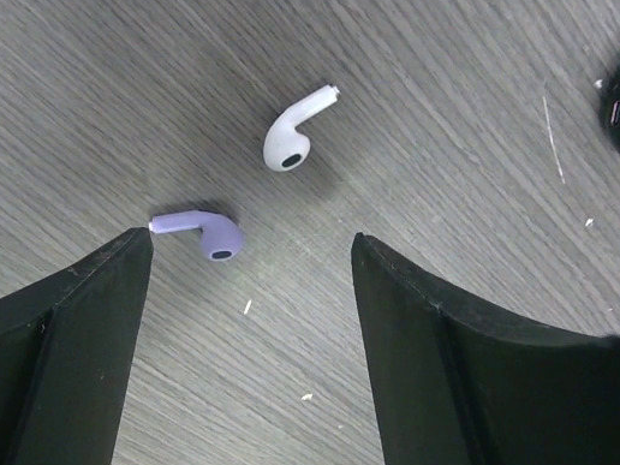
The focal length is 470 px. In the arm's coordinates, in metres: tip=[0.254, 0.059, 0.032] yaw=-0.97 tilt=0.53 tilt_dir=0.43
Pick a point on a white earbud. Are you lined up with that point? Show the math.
White earbud: at (286, 148)
Spot straight below the gripper: (243, 214)
Error right in the picture ≈ 0.012 m
Error up in the picture ≈ 0.028 m
Picture right, in the arm's axes = (cos(yaw), sin(yaw)) = (cos(-0.97), sin(-0.97)) = (0.565, -0.825)
Picture up, in the arm's axes = (-sin(yaw), cos(yaw)) = (0.825, 0.565)
Move = error right · picture right + error up · picture up = 0.012 · (0.565, -0.825) + 0.028 · (0.825, 0.565) = (0.030, 0.006) m
Goal = tip + move = (0.254, 0.059) + (0.030, 0.006) = (0.284, 0.065) m
Distance to move = √(0.030² + 0.006²) = 0.031 m
Lined up (within 0.02 m)? 0.031 ≥ 0.02, so no
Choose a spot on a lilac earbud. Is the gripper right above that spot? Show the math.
Lilac earbud: at (222, 239)
Spot straight below the gripper: (243, 214)
Error right in the picture ≈ -0.008 m
Error up in the picture ≈ -0.004 m
Picture right, in the arm's axes = (cos(yaw), sin(yaw)) = (cos(-0.97), sin(-0.97)) = (0.565, -0.825)
Picture up, in the arm's axes = (-sin(yaw), cos(yaw)) = (0.825, 0.565)
Move = error right · picture right + error up · picture up = -0.008 · (0.565, -0.825) + (-0.004) · (0.825, 0.565) = (-0.008, 0.004) m
Goal = tip + move = (0.254, 0.059) + (-0.008, 0.004) = (0.246, 0.063) m
Distance to move = √((-0.008)² + 0.004²) = 0.009 m
Lined up (within 0.02 m)? 0.009 < 0.02, so yes
